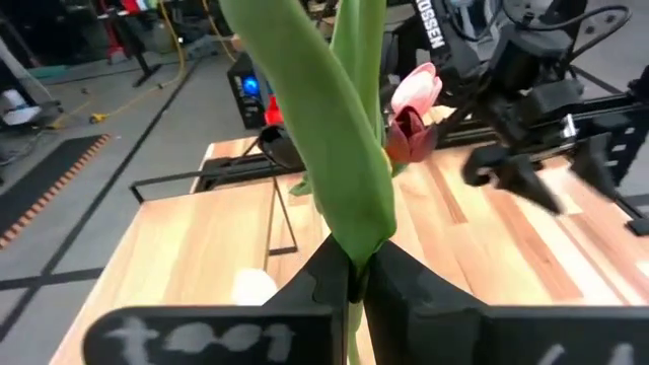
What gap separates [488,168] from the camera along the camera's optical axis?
0.395 metres

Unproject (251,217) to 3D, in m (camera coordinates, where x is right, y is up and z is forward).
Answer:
(-0.093, -0.040, 0.412)

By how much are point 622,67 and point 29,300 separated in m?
4.177

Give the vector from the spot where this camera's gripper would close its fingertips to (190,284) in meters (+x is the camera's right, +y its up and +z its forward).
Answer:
(-0.154, -0.085, 0.235)

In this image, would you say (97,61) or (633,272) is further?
(97,61)

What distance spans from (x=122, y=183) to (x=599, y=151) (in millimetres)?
2583

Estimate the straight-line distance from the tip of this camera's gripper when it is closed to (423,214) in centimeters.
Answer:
48.4

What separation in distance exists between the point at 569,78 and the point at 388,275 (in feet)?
1.370

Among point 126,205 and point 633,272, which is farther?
point 126,205

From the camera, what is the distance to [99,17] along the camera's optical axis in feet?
11.060

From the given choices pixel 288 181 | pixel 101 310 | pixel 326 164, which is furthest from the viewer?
pixel 288 181

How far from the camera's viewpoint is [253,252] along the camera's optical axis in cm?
36.4

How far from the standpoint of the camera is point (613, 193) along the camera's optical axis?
1.183 ft

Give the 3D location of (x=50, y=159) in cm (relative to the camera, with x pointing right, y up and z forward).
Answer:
(-229.6, 21.6, 269.7)

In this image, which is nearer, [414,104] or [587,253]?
[414,104]

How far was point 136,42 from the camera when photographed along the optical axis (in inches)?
148.51

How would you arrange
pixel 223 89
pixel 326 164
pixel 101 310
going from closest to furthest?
1. pixel 326 164
2. pixel 101 310
3. pixel 223 89

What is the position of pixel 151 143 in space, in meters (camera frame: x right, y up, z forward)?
(-1.431, 0.345, 2.672)

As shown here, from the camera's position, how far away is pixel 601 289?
0.419 metres

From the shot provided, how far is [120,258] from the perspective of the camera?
1.276ft

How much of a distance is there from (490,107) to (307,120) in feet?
1.461

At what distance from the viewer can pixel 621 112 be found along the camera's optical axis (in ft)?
2.209

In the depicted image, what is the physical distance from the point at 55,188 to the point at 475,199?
9.289 feet

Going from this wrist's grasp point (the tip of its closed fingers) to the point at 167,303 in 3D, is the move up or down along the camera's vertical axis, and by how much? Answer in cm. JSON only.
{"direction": "down", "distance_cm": 10.1}

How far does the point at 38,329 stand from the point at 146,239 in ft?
5.245

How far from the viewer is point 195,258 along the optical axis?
373 mm

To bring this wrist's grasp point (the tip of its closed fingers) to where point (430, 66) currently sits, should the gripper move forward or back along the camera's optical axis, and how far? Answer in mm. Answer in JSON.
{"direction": "forward", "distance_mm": 148}
